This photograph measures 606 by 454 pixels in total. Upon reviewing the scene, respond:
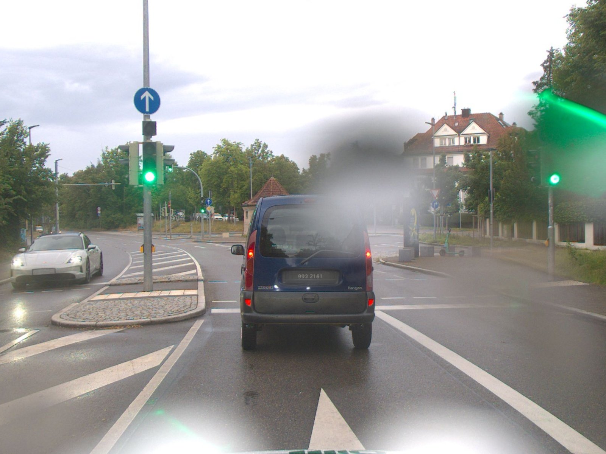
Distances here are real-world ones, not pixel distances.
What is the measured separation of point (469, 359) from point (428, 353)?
1.98ft

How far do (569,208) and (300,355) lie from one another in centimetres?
3499

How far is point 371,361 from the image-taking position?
22.4 feet

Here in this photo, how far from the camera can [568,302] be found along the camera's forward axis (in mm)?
11084

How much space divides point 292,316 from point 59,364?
2698 mm

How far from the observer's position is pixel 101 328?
915 centimetres

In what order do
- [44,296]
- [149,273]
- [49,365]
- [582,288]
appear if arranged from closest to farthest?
[49,365], [582,288], [44,296], [149,273]

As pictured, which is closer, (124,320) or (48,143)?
(124,320)

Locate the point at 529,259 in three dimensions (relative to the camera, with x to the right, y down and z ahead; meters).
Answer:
(7.00, 0.95, 18.88)

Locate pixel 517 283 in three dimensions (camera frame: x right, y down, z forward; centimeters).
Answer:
(521, 132, 1483)

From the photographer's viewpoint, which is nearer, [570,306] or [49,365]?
[49,365]

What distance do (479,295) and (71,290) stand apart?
32.6 ft

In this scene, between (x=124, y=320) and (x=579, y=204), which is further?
(x=579, y=204)

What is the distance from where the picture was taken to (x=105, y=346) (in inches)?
309

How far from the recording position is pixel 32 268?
53.1ft

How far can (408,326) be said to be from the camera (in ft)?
29.9

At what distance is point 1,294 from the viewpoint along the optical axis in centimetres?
1564

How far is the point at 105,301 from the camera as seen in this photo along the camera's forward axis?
11867mm

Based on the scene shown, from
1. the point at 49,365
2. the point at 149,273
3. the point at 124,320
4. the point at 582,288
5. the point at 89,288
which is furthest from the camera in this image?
the point at 149,273

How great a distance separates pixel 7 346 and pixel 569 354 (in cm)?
711

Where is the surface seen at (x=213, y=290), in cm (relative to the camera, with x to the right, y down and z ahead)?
(-204, 138, 1394)

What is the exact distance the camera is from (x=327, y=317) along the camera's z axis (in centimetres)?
692

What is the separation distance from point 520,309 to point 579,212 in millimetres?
29165
